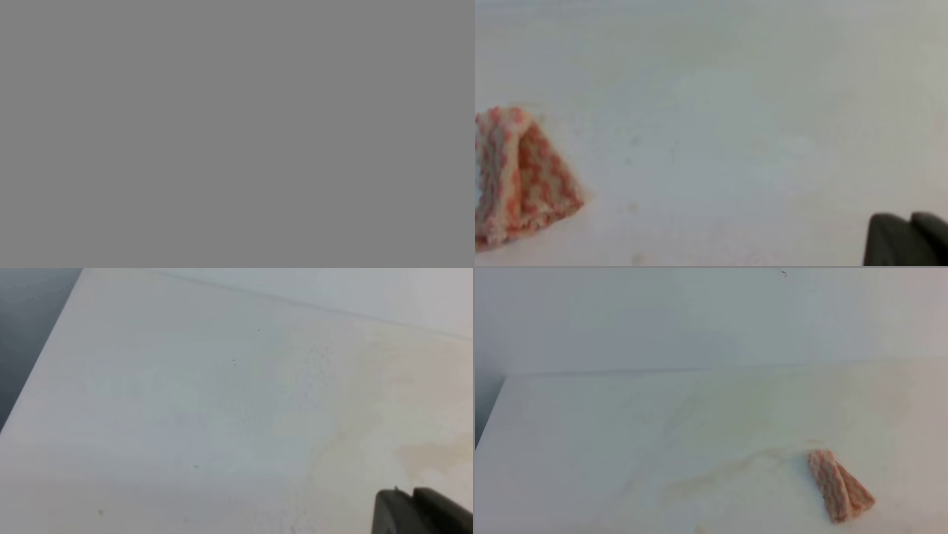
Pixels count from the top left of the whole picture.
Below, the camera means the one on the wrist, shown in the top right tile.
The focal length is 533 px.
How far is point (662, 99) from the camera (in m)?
0.442
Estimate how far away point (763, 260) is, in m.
0.316
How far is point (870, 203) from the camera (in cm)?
35.1
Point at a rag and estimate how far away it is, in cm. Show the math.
Location: (520, 178)
Edge pixels: (479, 178), (575, 178)
Apparent size = 575 - 479 = 96 px
Real size ~ 6.5 cm
Depth = focal length * real size / apparent size = 533 * 6.5 / 96 = 36.1 cm
